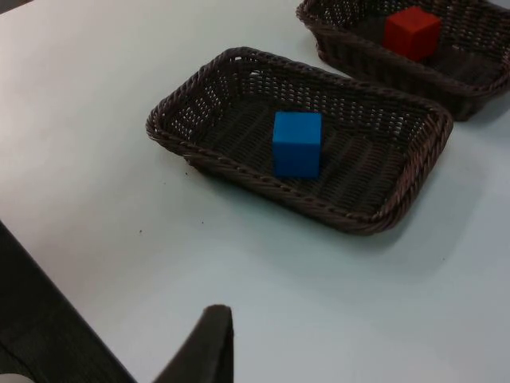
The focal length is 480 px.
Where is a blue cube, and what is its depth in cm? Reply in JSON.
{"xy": [296, 144], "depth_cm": 49.1}
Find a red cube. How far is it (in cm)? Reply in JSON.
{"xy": [412, 33], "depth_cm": 60.4}
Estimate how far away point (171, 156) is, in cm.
58.0
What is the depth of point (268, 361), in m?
0.404
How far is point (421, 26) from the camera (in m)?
0.608
